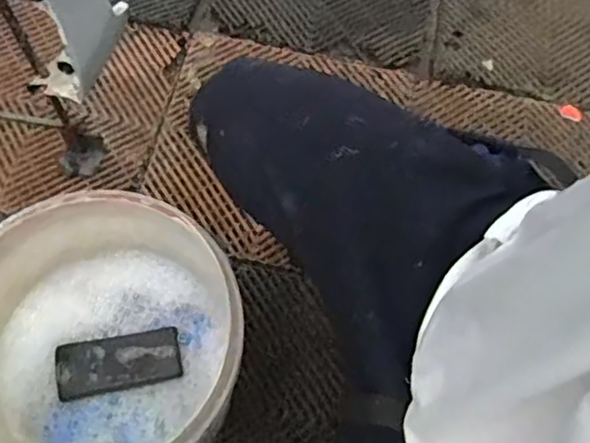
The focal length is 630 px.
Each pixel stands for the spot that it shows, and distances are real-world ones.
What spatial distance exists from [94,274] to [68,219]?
0.100 m

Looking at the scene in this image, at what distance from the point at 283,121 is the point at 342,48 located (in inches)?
21.44

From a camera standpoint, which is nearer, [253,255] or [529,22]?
[253,255]

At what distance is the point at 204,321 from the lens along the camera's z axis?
2.510 ft

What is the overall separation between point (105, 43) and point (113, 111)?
314mm

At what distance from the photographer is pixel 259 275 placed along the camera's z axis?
953 millimetres

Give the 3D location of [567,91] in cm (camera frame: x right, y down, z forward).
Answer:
(47.7, -22.8, 110.6)

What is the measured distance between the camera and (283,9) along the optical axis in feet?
3.833

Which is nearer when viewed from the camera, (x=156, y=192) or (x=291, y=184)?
(x=291, y=184)

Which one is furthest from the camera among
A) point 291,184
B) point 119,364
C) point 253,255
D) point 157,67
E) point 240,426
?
point 157,67

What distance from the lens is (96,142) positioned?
1.019 metres

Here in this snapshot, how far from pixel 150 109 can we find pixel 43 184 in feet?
0.705

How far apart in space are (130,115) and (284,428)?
567 mm

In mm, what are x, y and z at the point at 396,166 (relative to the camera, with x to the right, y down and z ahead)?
(99, -54, 615)

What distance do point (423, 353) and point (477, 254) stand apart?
4.31 inches

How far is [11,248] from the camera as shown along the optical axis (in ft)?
2.215

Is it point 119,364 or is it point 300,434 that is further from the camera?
point 300,434

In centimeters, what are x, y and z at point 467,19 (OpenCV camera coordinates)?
(31.9, -37.4, 116.8)

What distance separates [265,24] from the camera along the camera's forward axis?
1.153 metres

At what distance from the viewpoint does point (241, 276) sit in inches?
37.27

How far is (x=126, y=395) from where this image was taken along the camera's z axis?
0.729 meters

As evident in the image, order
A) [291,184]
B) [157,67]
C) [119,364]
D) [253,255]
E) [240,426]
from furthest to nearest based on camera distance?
[157,67], [253,255], [240,426], [119,364], [291,184]

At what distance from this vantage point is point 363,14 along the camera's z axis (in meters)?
1.152
